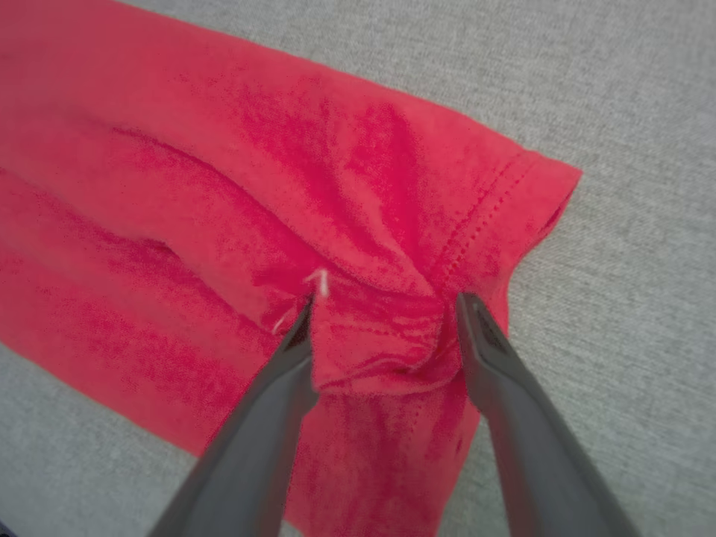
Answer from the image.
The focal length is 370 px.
Of the two, point (60, 93) and point (672, 304), the one nearest the camera is point (672, 304).
Of the two, point (522, 425) and point (426, 509), the one nearest the camera is point (522, 425).
Measured in 3D, the distance from point (426, 509) to point (578, 225) is 97 mm.
Along the camera's viewing axis, point (309, 256) is 116 mm out.
The distance from the camera to point (578, 225) is 110 mm.
